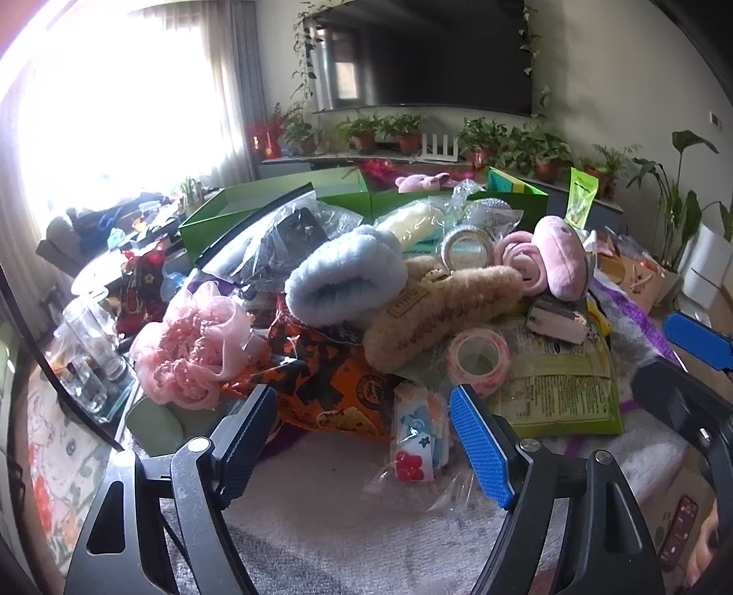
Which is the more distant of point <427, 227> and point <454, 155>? point <454, 155>
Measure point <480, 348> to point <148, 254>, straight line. 74.4 centimetres
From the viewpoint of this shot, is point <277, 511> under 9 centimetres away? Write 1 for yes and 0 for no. 0
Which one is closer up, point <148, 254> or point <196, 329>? point <196, 329>
